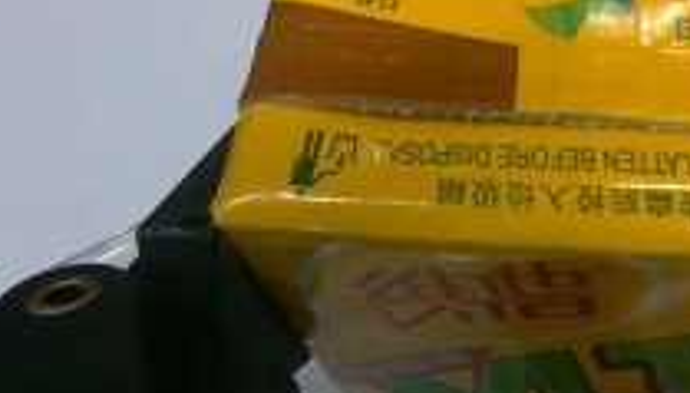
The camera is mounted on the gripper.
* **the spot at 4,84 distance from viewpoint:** 29.5 cm
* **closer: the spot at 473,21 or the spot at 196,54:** The spot at 473,21
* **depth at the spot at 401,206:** 5.6 cm
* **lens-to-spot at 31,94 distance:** 29.2 cm
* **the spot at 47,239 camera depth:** 26.3 cm
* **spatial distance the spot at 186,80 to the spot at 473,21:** 23.4 cm
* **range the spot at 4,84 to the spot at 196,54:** 7.1 cm
